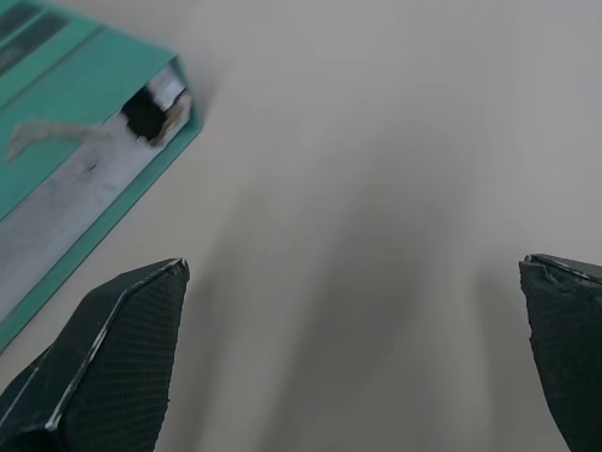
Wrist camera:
What's the distance to the spot at x=292, y=332 from the camera position? A rough figure will do. approximately 12 centimetres
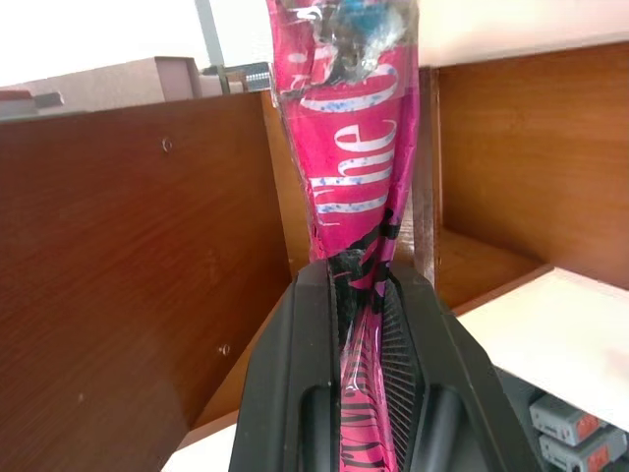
What's the distance to the spot at x=419, y=448 from the camera position? A rough figure will do. approximately 7 centimetres
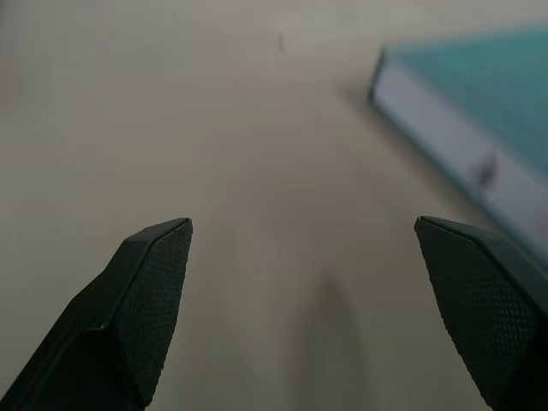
What's the distance to the spot at x=191, y=237 from the camera position? A rough figure will do. approximately 10 centimetres
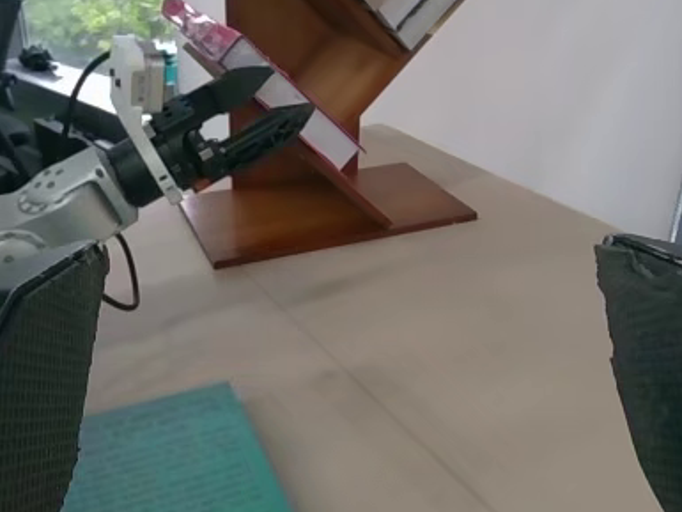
What's the distance to the spot at x=208, y=380 from the camera position? A rough figure will do. approximately 49 centimetres
